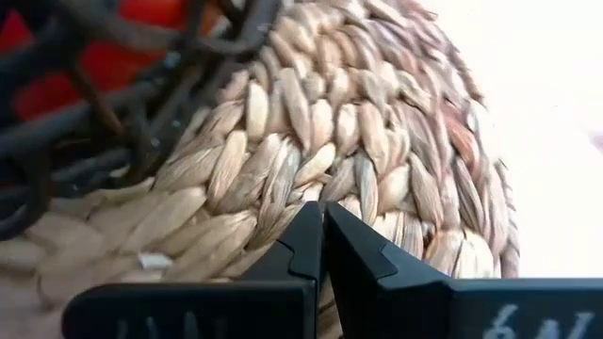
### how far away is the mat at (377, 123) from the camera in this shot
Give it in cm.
12.5cm

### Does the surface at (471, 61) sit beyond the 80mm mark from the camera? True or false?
True

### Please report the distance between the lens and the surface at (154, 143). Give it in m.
0.105m

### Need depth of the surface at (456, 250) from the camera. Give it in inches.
4.0in

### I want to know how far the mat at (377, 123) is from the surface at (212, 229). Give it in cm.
7.5cm

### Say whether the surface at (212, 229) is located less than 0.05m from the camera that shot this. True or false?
False

